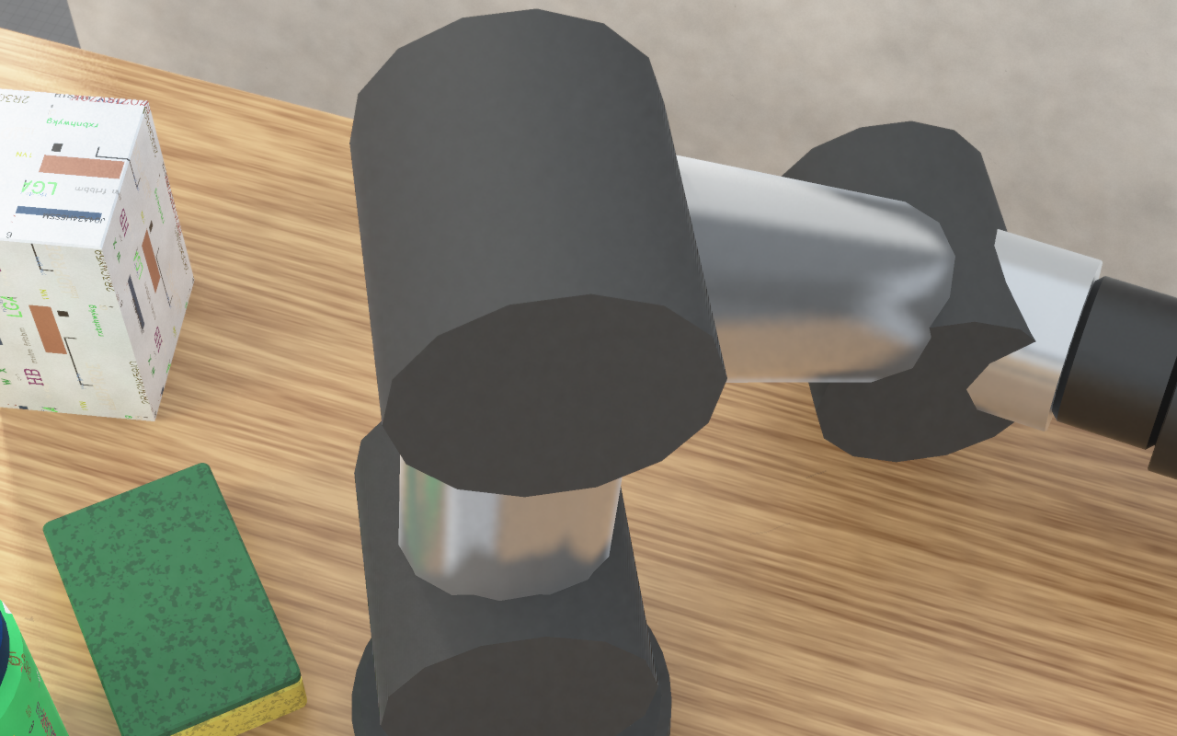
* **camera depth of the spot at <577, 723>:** 73.9 cm.
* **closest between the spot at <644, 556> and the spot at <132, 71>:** The spot at <644, 556>.
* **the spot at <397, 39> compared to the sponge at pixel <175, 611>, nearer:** The sponge at pixel <175, 611>.
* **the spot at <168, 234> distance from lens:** 93.3 cm.
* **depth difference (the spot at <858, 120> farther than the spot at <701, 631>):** 38.8 cm.
